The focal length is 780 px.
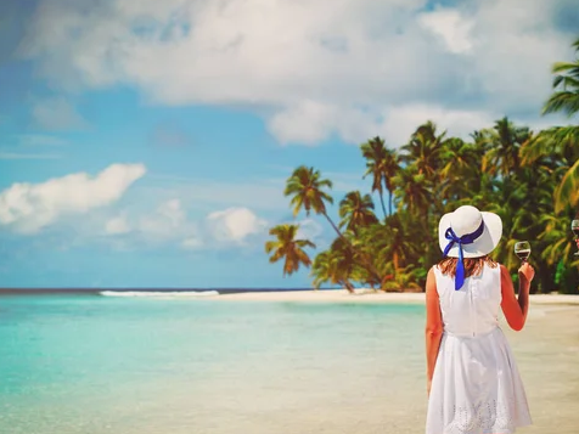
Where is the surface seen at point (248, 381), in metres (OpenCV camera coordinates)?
(-0.54, 2.20, 10.39)

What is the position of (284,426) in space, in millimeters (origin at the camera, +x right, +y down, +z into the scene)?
(-49, 1888, 7005)

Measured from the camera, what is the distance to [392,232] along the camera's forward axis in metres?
45.6

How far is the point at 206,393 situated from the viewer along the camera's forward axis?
941cm

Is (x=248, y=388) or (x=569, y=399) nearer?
(x=569, y=399)

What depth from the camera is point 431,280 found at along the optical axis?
132 inches

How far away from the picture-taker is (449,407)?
3.32m

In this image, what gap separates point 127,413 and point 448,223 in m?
5.67

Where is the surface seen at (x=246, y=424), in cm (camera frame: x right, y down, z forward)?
(-40, 192, 716)

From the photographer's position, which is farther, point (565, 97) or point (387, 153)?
point (387, 153)

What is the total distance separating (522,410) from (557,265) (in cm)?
3526

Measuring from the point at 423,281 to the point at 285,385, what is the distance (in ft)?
120

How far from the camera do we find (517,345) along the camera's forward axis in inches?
541

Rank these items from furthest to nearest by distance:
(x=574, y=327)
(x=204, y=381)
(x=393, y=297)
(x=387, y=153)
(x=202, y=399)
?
(x=387, y=153) → (x=393, y=297) → (x=574, y=327) → (x=204, y=381) → (x=202, y=399)

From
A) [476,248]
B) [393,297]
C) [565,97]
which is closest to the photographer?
[476,248]

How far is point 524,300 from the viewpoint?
11.3 feet

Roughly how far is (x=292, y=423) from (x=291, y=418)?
10.2 inches

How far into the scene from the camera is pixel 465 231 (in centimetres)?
334

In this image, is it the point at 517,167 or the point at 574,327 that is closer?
the point at 574,327

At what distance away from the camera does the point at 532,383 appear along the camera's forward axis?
350 inches

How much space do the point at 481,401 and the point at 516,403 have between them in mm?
154

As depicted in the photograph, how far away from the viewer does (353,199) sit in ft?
176

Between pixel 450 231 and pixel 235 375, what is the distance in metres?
8.17
